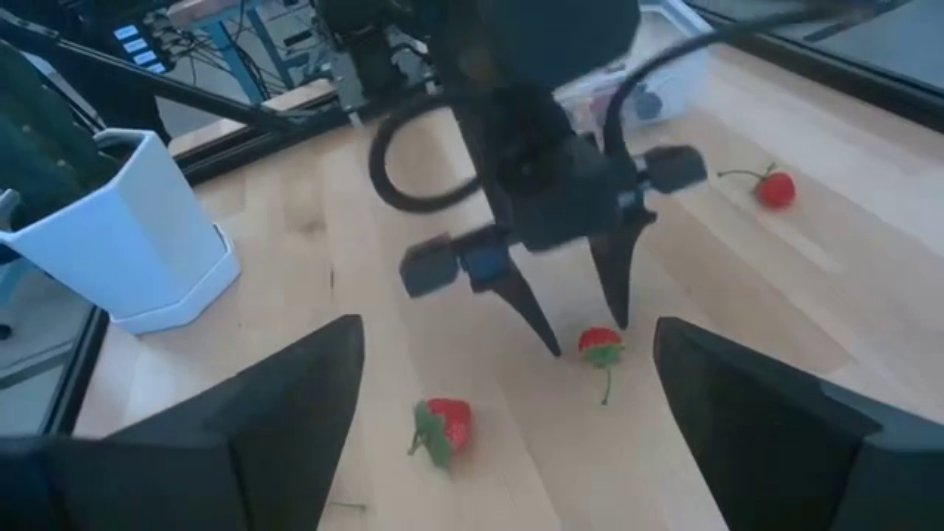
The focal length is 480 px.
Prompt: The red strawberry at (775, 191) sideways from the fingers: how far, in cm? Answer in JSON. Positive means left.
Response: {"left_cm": -21.2}

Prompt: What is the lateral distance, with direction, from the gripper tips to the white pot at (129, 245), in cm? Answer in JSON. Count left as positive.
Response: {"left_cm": 28.0}

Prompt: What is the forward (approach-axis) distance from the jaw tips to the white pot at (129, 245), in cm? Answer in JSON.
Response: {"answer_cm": 25.4}

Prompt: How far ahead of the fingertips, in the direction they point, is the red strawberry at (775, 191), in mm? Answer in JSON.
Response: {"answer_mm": 248}

